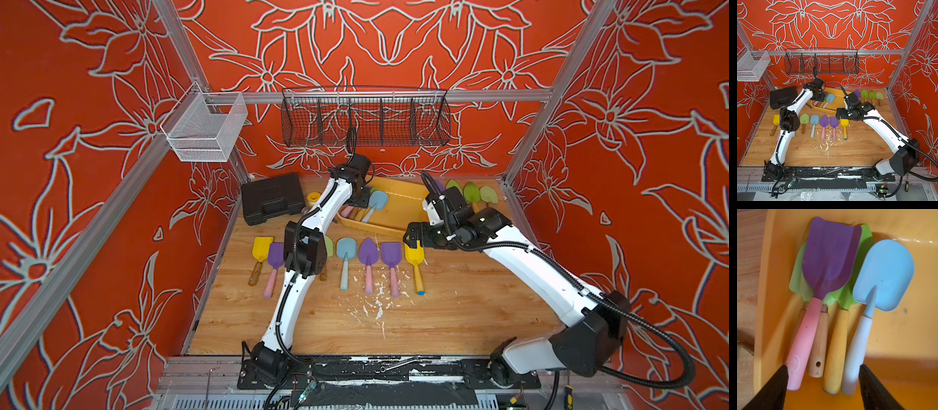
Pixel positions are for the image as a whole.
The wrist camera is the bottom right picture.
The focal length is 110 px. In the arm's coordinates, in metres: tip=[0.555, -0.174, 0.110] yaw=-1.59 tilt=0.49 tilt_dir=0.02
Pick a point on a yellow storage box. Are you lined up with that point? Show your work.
Yellow storage box: at (920, 339)
Going straight down, the gripper lands at: (823, 347)
Error right in the picture ≈ 0.149 m
Error up in the picture ≈ 0.004 m
Picture right, in the arm's axes = (cos(yaw), sin(yaw)) = (cos(-1.59), sin(-1.59)) = (-0.019, -1.000)
Picture up, in the arm's axes = (-sin(yaw), cos(yaw)) = (1.000, -0.019)
Move = error right × picture right + error up × picture up = 0.149 × (-0.019, -1.000) + 0.004 × (1.000, -0.019) = (0.001, -0.149) m
New position = tip + move = (0.555, -0.174) + (0.001, -0.149) = (0.556, -0.323) m
Distance to move = √(0.001² + (-0.149)²) = 0.149 m
Lined up (within 0.02 m)? 0.149 ≥ 0.02, so no
